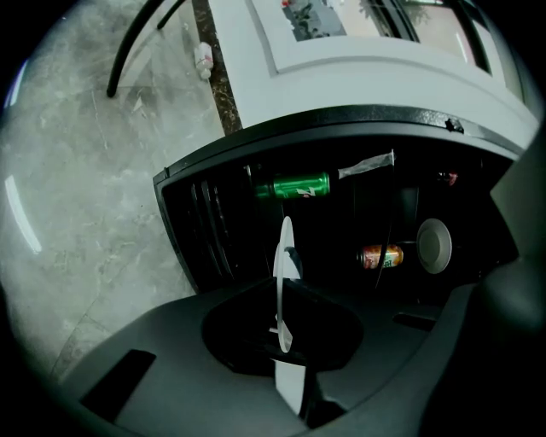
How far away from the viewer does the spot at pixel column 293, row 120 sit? 11.0 centimetres
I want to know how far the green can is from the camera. 24.0 centimetres
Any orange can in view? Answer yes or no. yes
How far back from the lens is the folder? not in this picture
